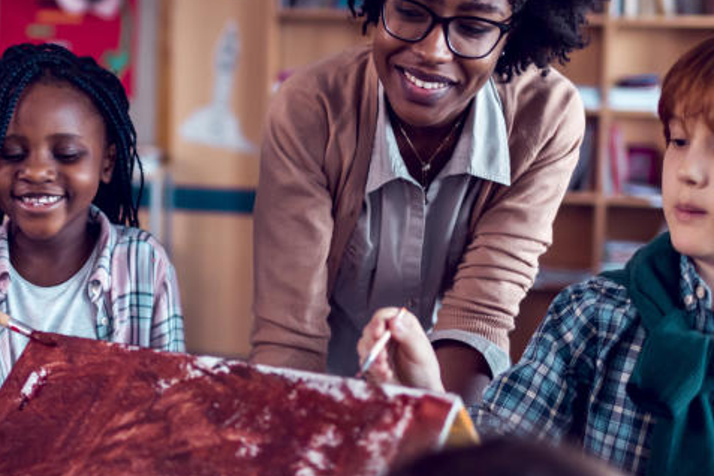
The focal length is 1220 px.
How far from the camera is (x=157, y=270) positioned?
1799 mm

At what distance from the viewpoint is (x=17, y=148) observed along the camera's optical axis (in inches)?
67.0

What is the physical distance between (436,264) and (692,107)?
1.91ft

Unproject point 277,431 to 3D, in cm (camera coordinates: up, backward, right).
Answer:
(-18, -116, -8)

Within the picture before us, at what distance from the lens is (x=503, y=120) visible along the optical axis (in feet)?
6.23

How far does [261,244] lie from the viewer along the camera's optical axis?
1877mm

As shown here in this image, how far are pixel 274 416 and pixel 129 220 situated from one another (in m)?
0.81

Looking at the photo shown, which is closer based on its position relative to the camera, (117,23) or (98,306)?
(98,306)

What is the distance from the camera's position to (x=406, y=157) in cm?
192

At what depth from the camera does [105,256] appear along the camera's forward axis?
1.76 meters

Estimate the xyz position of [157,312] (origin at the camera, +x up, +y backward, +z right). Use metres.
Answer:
(-0.11, -1.79, -0.29)

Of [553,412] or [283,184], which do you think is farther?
[283,184]

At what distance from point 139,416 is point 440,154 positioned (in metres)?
0.83

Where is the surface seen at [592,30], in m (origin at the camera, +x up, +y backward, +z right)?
(0.93, -5.60, 1.04)

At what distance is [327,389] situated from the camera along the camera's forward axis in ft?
3.81

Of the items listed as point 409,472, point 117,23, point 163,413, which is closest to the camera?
point 409,472

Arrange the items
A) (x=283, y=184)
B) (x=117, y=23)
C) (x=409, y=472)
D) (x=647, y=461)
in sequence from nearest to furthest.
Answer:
(x=409, y=472), (x=647, y=461), (x=283, y=184), (x=117, y=23)

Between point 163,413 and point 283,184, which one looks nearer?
point 163,413

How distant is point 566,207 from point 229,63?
5.68 ft

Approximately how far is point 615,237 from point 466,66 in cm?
419

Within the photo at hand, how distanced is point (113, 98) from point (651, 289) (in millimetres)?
826

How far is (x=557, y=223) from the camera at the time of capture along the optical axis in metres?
5.77

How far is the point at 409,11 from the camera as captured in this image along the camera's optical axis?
1.70m
